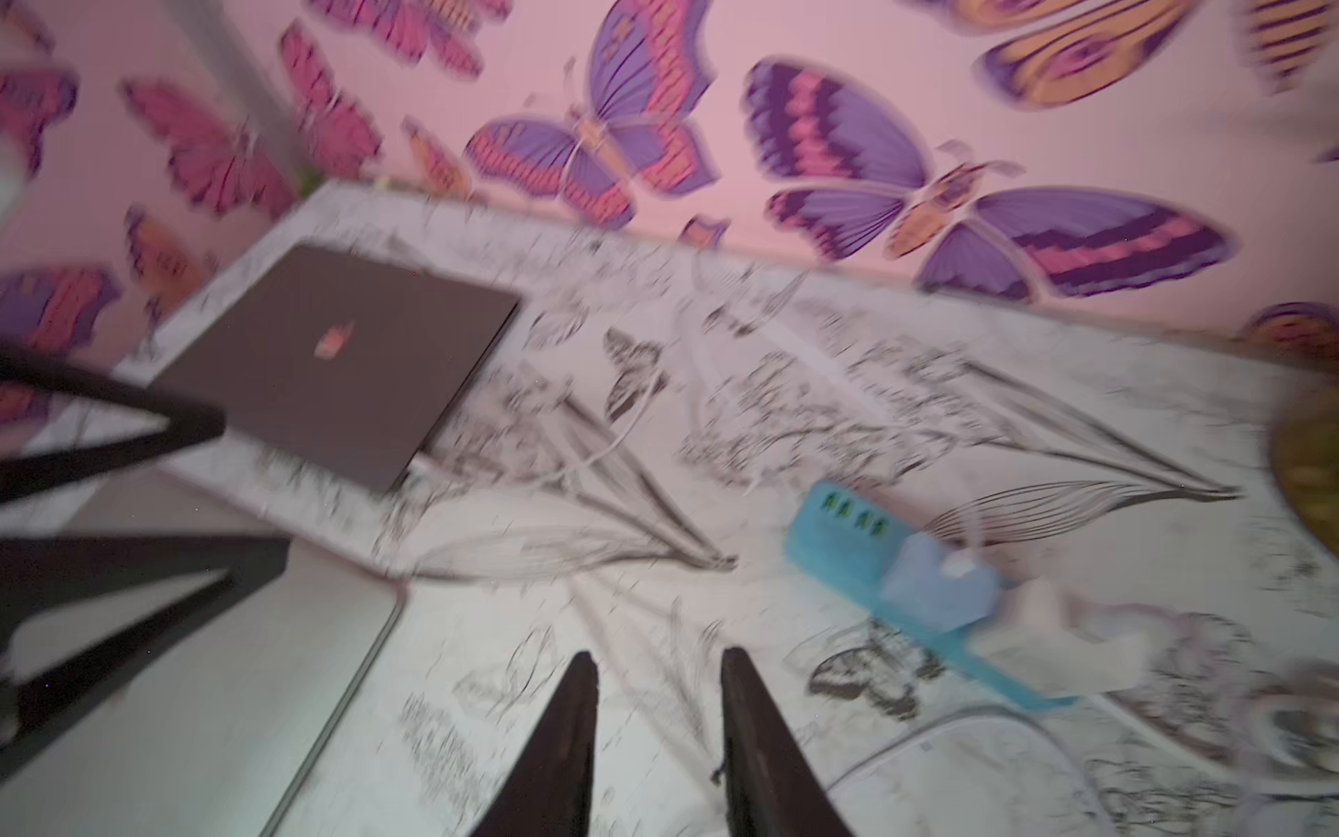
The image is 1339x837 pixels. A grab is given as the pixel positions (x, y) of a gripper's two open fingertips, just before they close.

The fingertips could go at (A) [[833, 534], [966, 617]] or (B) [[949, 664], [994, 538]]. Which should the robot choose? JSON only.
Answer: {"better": "B", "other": "finger_hits_object"}

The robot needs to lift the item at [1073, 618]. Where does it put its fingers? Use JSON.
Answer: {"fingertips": [[899, 645], [934, 522]]}

